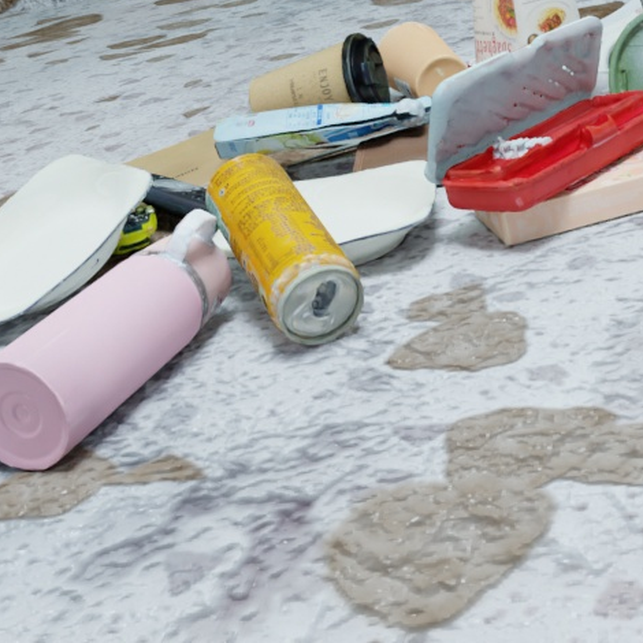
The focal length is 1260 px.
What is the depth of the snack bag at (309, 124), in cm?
110.9
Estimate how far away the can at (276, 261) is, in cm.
79.5
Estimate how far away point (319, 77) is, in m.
1.24
